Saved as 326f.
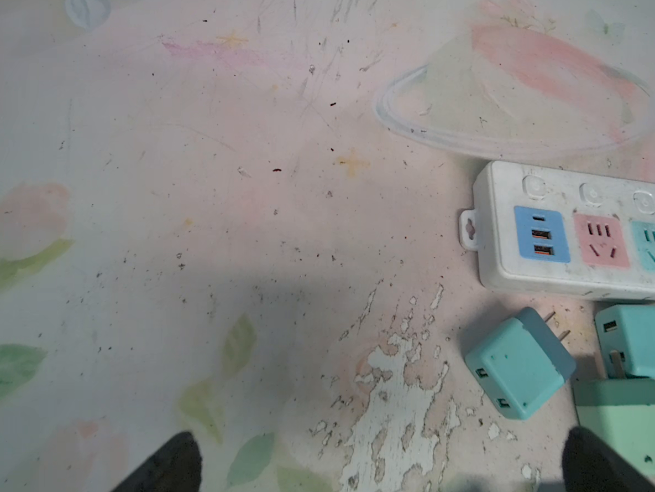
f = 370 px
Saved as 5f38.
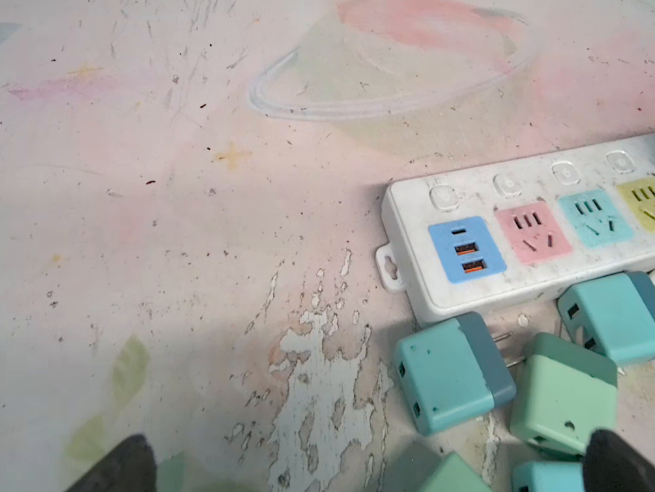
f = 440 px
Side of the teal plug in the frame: right.
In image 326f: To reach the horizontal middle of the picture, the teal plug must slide left.
